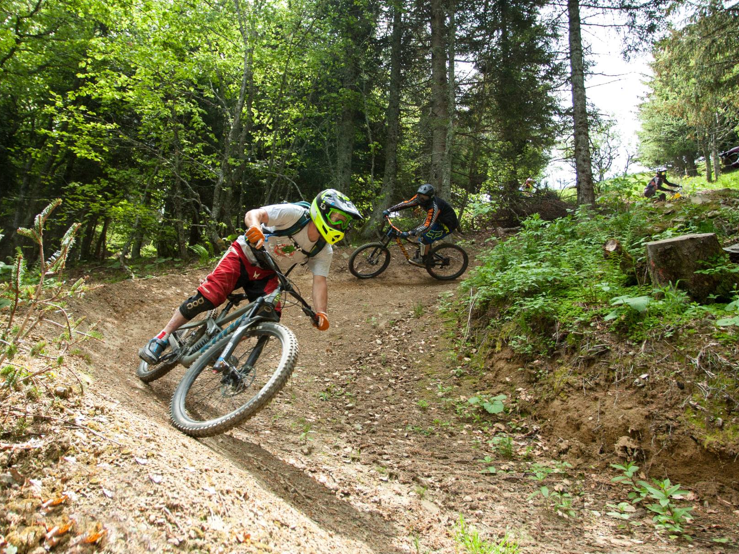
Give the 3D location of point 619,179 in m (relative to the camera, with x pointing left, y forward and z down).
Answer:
(-4.69, 7.81, -1.82)

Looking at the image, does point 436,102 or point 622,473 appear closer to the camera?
point 622,473

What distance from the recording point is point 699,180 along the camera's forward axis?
24.8 m

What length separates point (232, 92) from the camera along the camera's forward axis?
38.8 ft

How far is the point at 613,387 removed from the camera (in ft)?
13.2

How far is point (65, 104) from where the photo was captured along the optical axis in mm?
14817

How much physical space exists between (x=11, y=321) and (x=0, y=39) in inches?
515

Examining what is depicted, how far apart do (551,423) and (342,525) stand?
2436mm

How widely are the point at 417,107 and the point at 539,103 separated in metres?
4.57

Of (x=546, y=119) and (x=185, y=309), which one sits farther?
(x=546, y=119)

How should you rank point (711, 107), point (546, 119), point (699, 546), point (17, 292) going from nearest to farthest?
1. point (17, 292)
2. point (699, 546)
3. point (711, 107)
4. point (546, 119)

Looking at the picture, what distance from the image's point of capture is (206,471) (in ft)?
8.11

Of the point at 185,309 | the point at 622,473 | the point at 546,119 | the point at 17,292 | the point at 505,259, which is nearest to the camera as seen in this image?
the point at 17,292

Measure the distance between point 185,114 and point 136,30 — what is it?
311cm

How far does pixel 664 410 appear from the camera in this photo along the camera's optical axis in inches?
141

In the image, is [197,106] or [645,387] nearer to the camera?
[645,387]

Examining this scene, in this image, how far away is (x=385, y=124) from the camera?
15.7 m

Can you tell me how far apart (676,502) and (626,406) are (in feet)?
2.85

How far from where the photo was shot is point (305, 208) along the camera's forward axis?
4.32 meters

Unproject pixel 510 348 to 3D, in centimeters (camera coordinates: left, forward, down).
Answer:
(-178, 527, 90)

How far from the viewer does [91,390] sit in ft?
10.3

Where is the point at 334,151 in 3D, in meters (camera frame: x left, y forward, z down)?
(1.32, 15.77, -4.71)

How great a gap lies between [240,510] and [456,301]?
18.6ft
